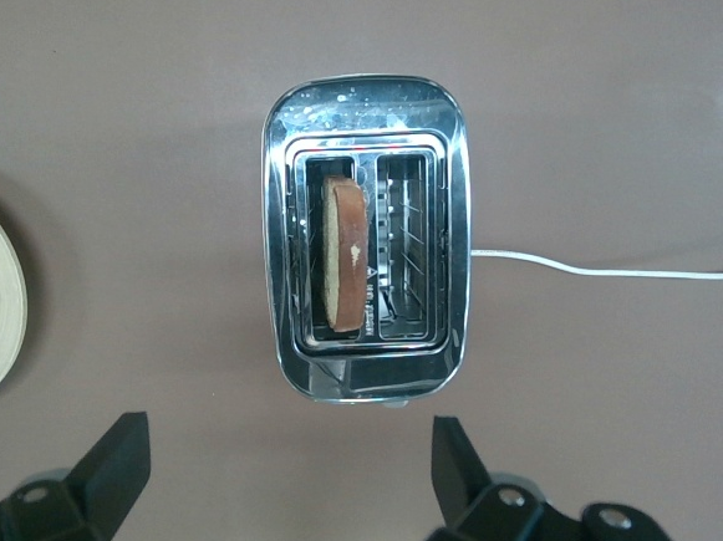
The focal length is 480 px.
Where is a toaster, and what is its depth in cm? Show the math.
Pixel: (387, 132)
Endpoints: (366, 76), (366, 401)
Size in the image = 401 - 76 = 325 px
Real size: about 24.6 cm
Distance = focal length * real size / size in the image = 480 * 24.6 / 325 = 36.3 cm
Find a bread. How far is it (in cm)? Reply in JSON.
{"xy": [345, 228], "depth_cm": 30.4}
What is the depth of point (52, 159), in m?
0.53
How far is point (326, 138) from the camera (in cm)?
34.6
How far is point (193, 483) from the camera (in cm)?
58.7
